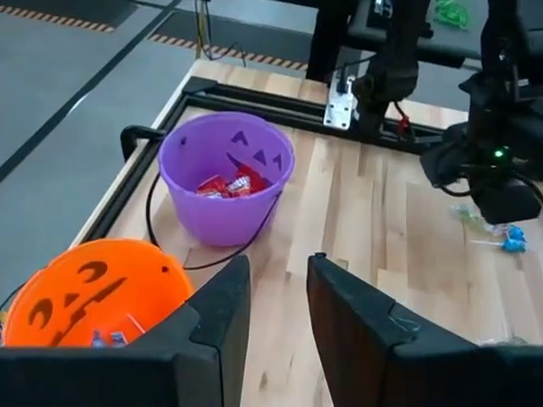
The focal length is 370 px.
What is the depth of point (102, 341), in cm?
44.0
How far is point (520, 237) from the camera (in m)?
0.57
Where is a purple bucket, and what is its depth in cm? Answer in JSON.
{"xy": [224, 139], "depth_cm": 57.0}
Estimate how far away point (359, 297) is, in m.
0.08
